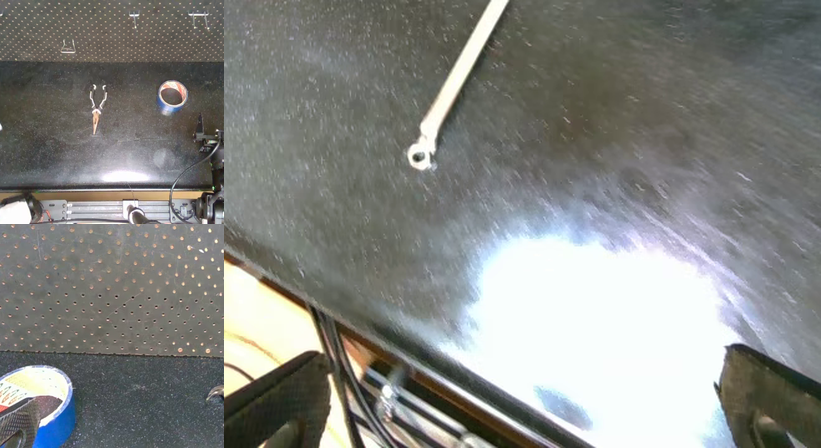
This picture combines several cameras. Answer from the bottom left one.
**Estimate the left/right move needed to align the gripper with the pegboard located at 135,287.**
0.5 in left

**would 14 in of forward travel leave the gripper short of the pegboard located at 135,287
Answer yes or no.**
No

